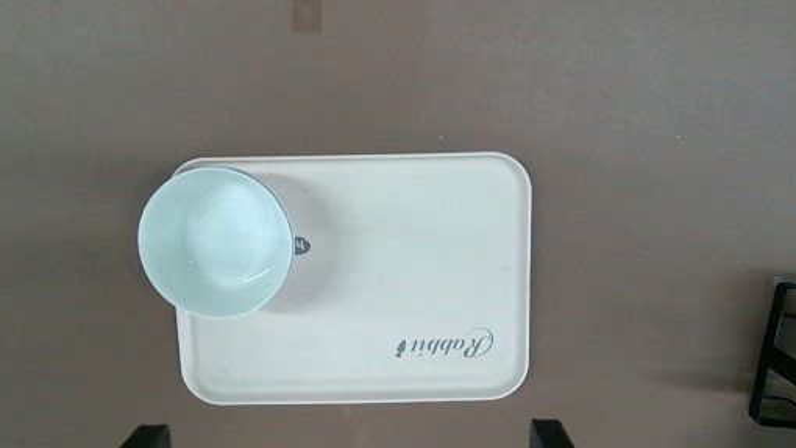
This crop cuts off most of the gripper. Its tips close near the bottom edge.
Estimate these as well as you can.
Looking at the image, how far left or right of the fingertips is the light blue cup at 216,233?
Options: 5.4 inches right | 5.4 inches left

5.4 inches left

How far ahead of your fingertips is the light blue cup at 216,233, counting only the way the gripper faces?
Options: 9.4 inches | 13.5 inches | 6.6 inches | 19.2 inches

13.5 inches

Along the gripper frame's vertical axis, how far is the light blue cup at 216,233 from where the gripper points?

0.3 inches up.

